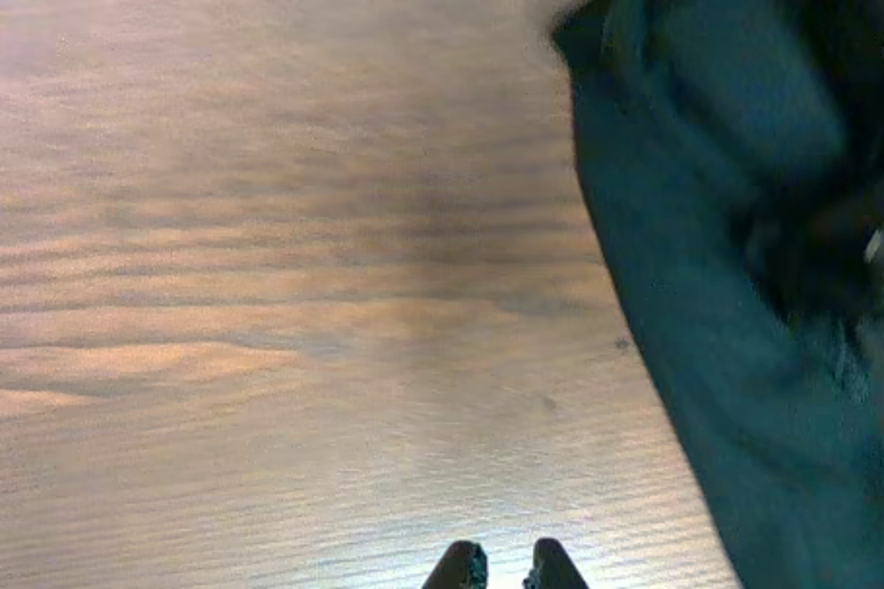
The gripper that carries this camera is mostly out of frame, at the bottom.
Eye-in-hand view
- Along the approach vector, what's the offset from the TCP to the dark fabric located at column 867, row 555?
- 11.5 centimetres.
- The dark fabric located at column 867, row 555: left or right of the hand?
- Right.
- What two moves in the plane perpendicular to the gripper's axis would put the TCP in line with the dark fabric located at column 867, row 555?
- 14.7 centimetres right; 10.9 centimetres down.
